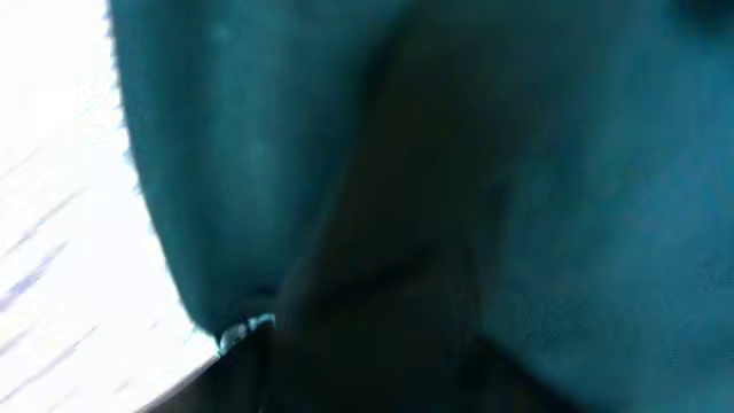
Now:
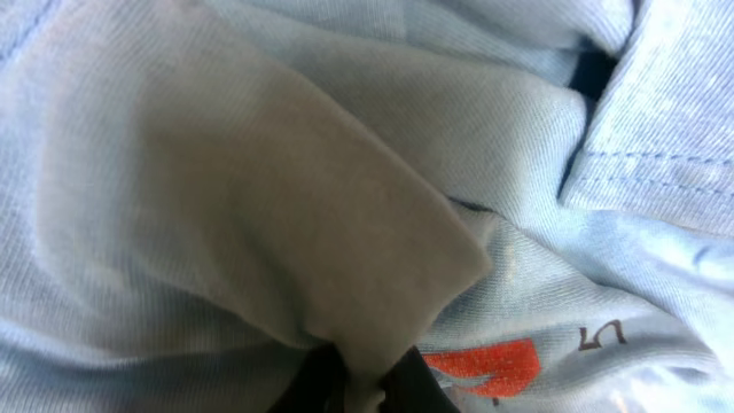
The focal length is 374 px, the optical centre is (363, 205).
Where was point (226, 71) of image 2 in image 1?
out of view
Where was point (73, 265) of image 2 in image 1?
out of view
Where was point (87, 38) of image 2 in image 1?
out of view
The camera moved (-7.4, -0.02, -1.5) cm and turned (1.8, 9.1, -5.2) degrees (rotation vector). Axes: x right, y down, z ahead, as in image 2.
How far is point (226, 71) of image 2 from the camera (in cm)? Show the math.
In image 1: out of view, so can't triangulate
Depth by eye ≈ 8.0 cm
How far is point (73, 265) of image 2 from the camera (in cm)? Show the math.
In image 1: out of view, so can't triangulate
Depth by eye ≈ 8.1 cm
